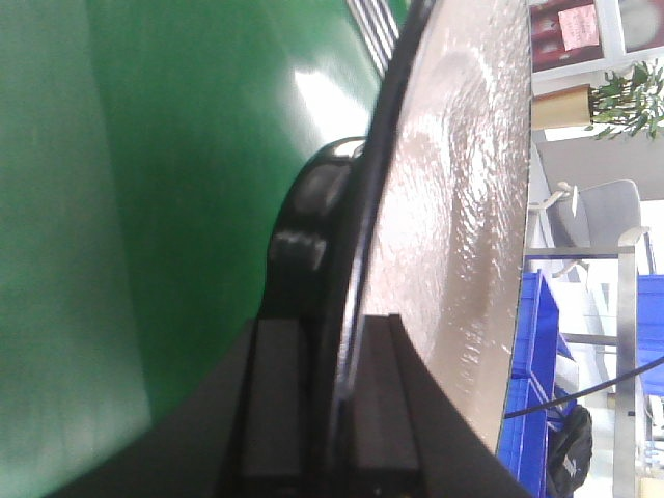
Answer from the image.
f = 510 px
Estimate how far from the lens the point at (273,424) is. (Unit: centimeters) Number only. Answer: 8.1
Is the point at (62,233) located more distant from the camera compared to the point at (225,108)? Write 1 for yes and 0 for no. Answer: 0
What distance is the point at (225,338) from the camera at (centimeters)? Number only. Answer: 35.1
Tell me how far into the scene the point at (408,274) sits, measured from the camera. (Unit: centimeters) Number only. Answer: 20.5
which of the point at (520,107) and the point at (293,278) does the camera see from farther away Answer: point at (520,107)
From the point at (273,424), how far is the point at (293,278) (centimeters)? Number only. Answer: 4.1
